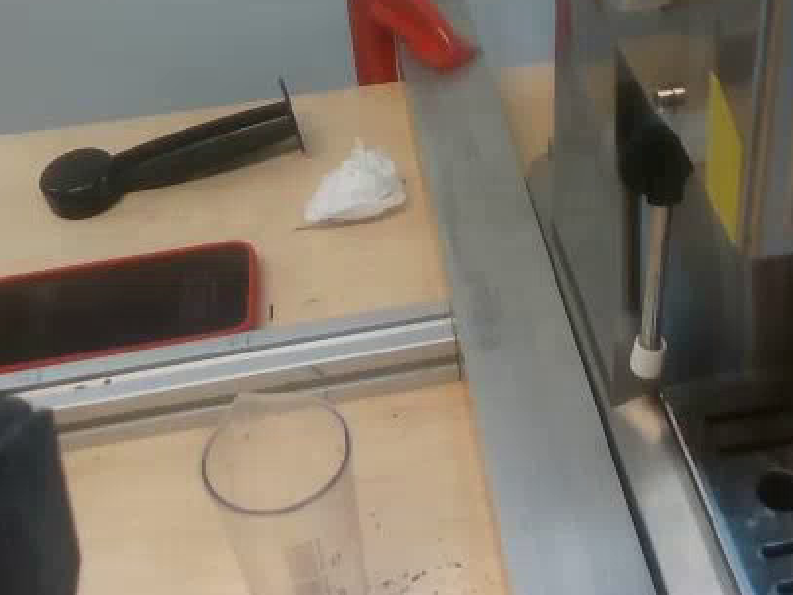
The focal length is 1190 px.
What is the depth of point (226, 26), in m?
0.97
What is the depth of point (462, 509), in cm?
51.3
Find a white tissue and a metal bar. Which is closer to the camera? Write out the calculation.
White tissue: pixel (362, 189), depth ≈ 66.9 cm
Metal bar: pixel (570, 548), depth ≈ 44.1 cm
Compare the depths: 44.1 < 66.9
Closer to the camera: metal bar
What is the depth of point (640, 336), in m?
0.46
